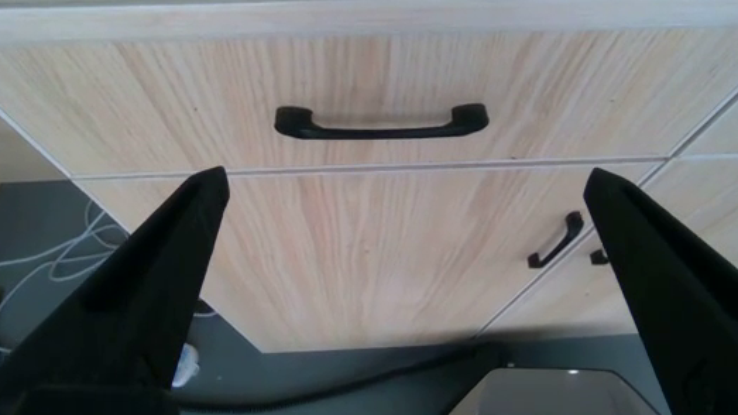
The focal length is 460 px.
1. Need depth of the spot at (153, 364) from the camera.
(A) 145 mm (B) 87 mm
B
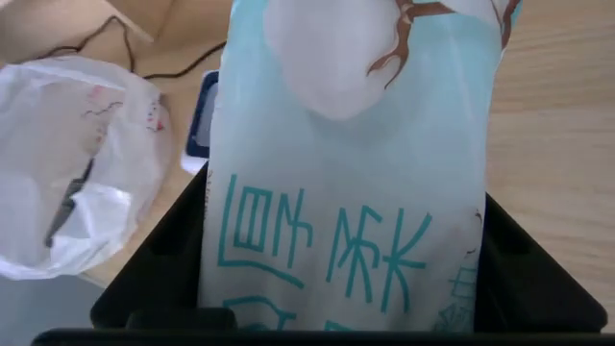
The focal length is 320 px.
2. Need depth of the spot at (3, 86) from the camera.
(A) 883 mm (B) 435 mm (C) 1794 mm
B
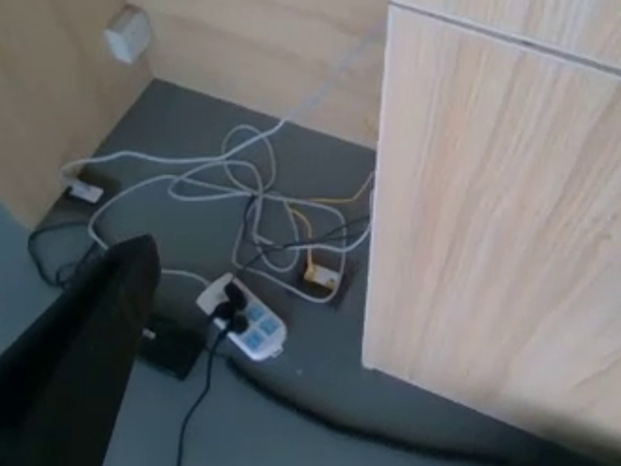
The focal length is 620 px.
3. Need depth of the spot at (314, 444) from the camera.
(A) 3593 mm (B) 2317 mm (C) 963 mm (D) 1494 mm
C
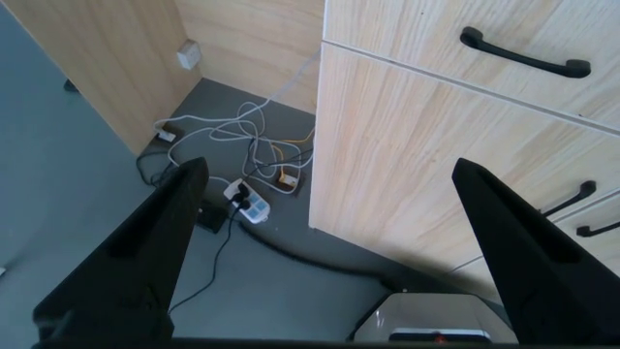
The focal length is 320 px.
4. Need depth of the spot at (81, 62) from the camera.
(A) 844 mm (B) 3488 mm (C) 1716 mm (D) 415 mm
A
